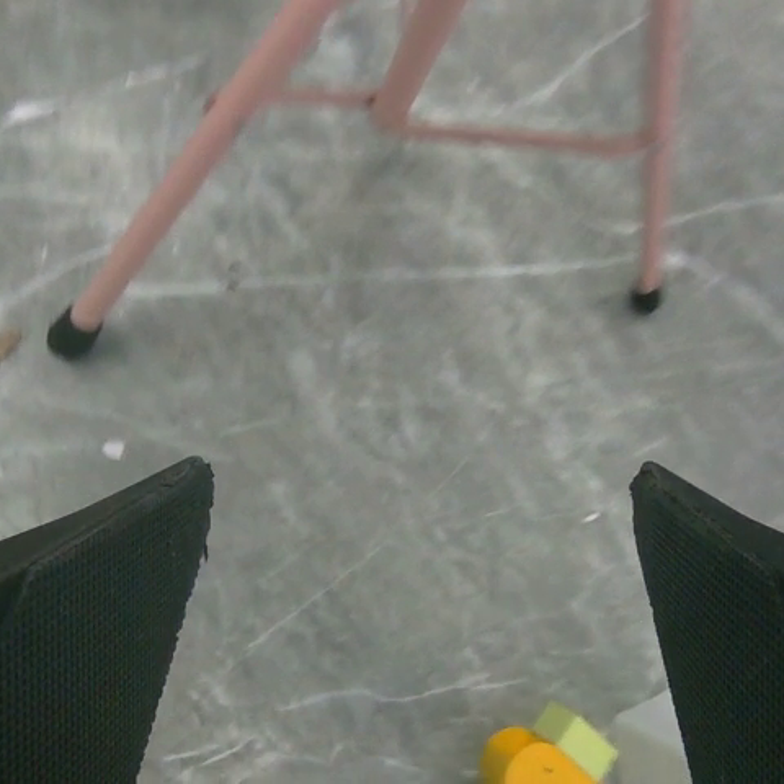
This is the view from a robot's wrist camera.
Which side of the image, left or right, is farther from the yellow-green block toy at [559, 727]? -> Left
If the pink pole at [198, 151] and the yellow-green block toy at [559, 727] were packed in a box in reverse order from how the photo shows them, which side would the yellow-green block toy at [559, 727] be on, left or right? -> Left
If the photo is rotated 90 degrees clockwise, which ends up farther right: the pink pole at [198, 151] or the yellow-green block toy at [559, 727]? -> The pink pole
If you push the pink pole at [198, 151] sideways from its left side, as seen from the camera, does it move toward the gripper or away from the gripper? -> Toward the gripper
